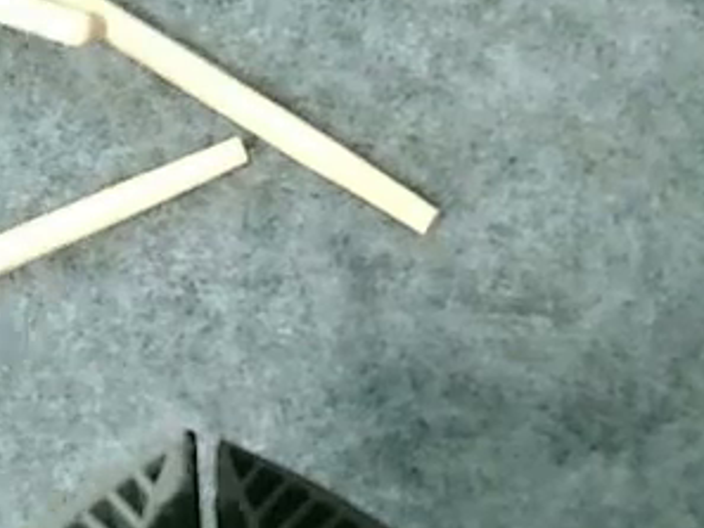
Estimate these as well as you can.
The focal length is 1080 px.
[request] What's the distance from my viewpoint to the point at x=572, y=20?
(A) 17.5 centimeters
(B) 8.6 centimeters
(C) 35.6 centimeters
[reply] (A) 17.5 centimeters
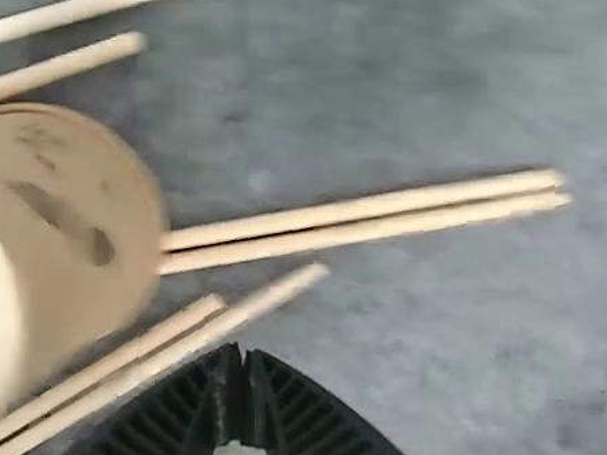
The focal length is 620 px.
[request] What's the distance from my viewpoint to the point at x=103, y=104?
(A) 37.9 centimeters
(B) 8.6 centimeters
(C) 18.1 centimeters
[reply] (C) 18.1 centimeters
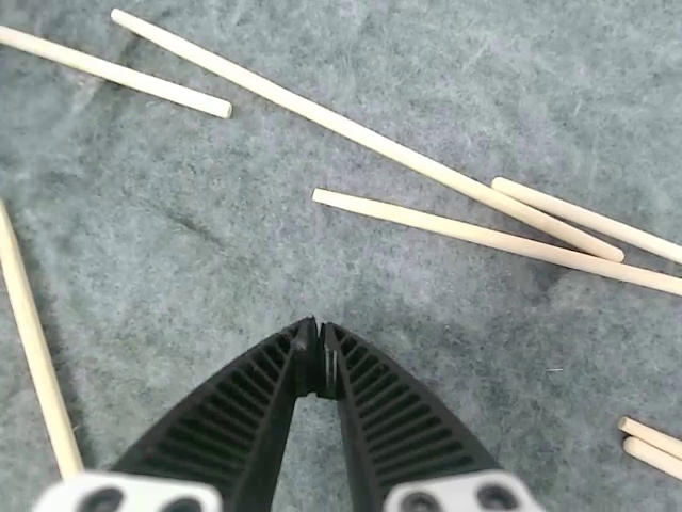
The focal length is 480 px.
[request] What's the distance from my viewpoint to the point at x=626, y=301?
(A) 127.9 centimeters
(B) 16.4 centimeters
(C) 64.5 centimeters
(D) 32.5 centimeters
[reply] (B) 16.4 centimeters
